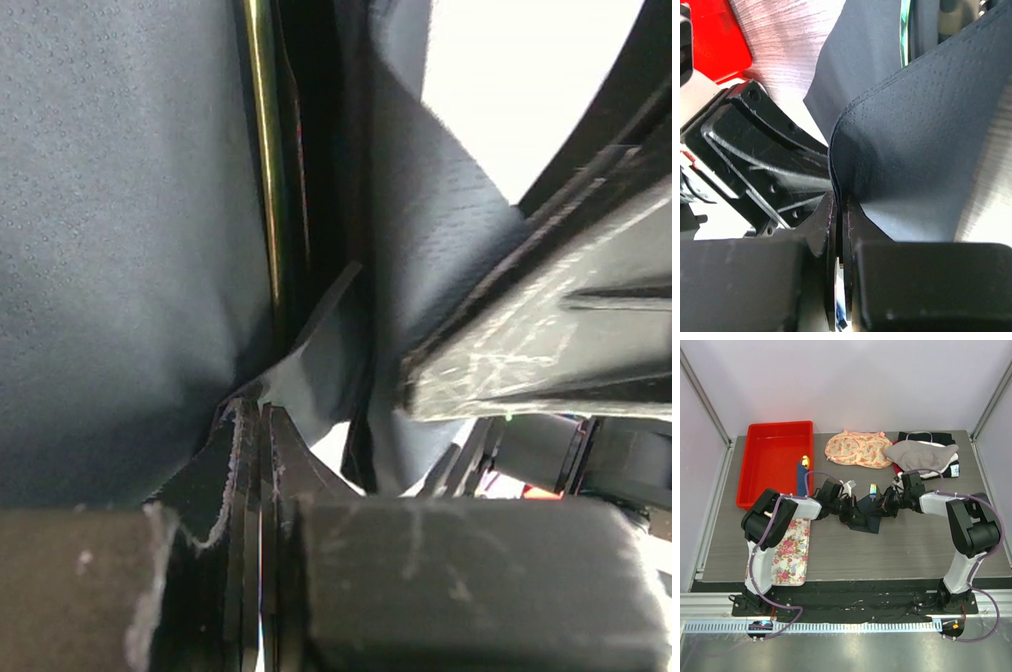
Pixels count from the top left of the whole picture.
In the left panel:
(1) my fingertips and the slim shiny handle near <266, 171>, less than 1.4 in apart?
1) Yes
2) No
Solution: 2)
